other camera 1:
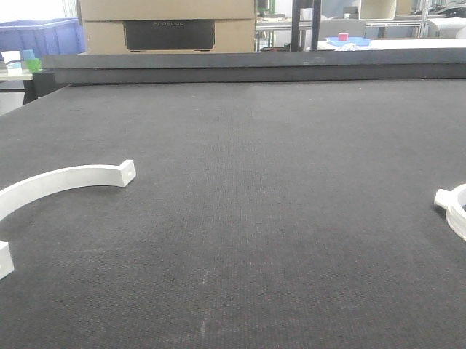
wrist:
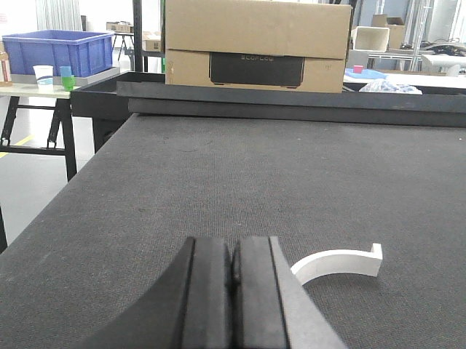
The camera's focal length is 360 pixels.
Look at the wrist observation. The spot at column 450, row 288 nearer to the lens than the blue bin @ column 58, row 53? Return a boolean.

true

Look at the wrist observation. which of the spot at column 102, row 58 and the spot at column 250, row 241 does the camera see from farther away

the spot at column 102, row 58

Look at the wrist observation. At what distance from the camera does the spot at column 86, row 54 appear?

141.2 cm

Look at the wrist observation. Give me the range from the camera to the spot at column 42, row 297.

31.0 cm

